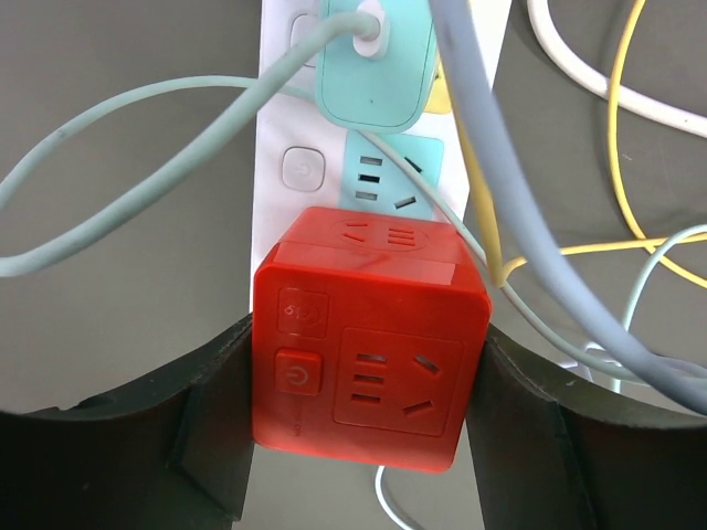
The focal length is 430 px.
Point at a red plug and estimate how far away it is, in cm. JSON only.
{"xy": [371, 315], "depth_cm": 10.5}
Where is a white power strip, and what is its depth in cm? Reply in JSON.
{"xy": [298, 144], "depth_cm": 14.8}
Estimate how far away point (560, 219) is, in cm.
17.8
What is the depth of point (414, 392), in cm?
11.1
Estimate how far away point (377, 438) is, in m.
0.12
